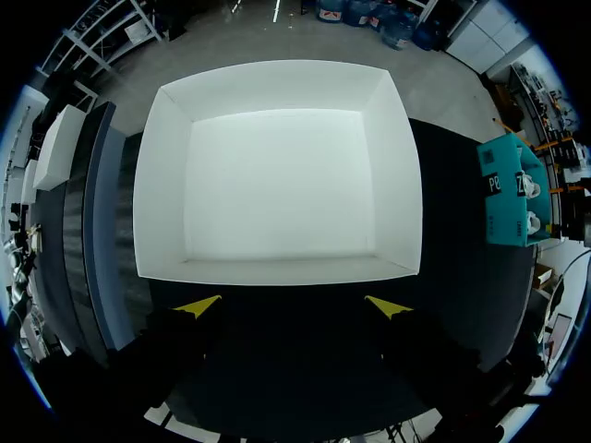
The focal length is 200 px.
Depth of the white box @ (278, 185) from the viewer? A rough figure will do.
The camera is 35 centimeters from the white box @ (278, 185).
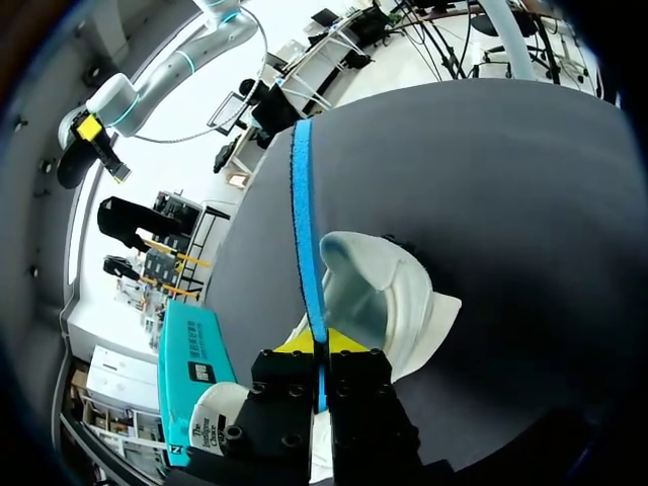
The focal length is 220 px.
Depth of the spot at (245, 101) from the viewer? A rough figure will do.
The camera is 44 centimeters from the spot at (245, 101).
